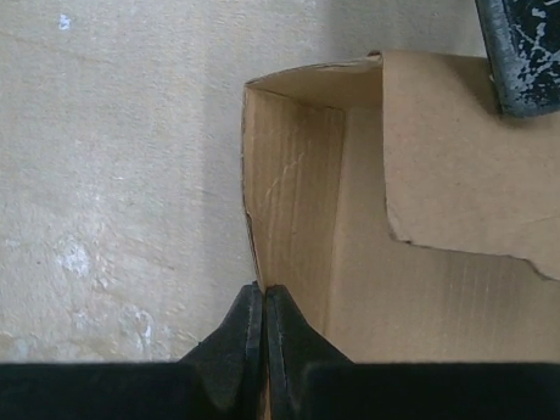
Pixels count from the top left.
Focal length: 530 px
**Give the depth of the spot at <27, 279> relative to the camera.**
~18.4 centimetres.

**I need to know if the spot at <102, 229> is closer than 30 centimetres to the camera.**
Yes.

**Estimate the distance from the camera to the spot at <452, 318>.**
~18.2 centimetres.

**What is the true 3D distance from the spot at <370, 259> to the spot at <325, 34>?**
~7.7 centimetres.

**need distance the spot at <27, 279> to the spot at <230, 87>**
~9.8 centimetres.

**distance from camera to the spot at <325, 34>?**
~17.4 centimetres.

**Need depth of the spot at <258, 289> from the camera.**
~13.8 centimetres.

**Work out how far the spot at <230, 87> is from the camera's viewpoint.**
~17.7 centimetres.

